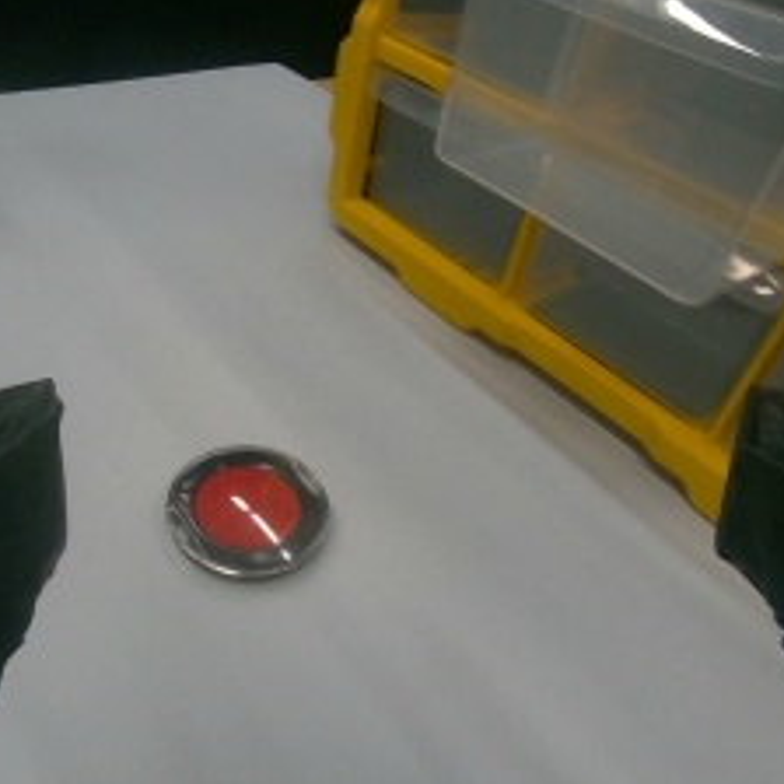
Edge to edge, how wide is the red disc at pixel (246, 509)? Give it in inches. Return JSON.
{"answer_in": 1.5}
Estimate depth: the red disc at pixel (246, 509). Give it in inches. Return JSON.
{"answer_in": 11.3}
